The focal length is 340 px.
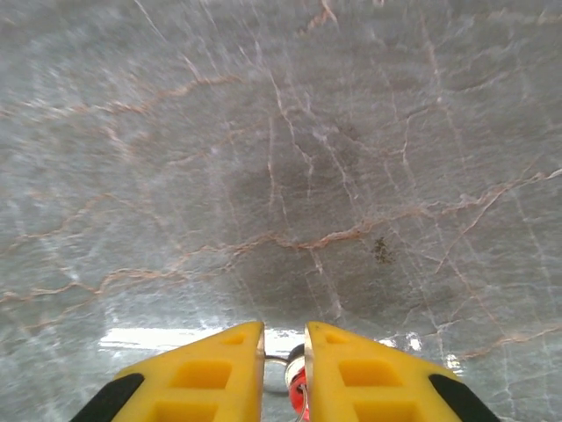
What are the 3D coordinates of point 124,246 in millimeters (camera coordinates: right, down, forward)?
(-53, 13, 113)

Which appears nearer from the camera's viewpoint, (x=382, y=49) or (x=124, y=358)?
(x=382, y=49)

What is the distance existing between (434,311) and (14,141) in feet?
0.48

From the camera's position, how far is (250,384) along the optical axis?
0.06 metres

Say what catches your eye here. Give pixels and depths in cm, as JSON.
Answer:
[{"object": "red key", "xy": [299, 396], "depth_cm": 11.4}]

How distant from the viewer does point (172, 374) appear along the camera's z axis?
6.5cm

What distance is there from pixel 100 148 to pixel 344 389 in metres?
0.10

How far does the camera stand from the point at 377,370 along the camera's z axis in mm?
71

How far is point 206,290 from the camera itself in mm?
114

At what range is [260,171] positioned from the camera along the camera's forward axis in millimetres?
107

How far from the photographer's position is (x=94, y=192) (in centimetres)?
11.1

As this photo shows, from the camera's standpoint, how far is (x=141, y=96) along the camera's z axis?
0.347 ft

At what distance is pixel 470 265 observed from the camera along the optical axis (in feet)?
0.35

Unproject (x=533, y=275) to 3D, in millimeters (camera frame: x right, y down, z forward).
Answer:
(77, 21, 105)

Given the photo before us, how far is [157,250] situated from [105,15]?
74 mm

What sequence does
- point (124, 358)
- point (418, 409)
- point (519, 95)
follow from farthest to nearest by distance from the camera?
1. point (124, 358)
2. point (519, 95)
3. point (418, 409)

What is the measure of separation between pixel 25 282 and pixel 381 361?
12.0 centimetres

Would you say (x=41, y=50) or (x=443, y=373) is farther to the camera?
(x=41, y=50)
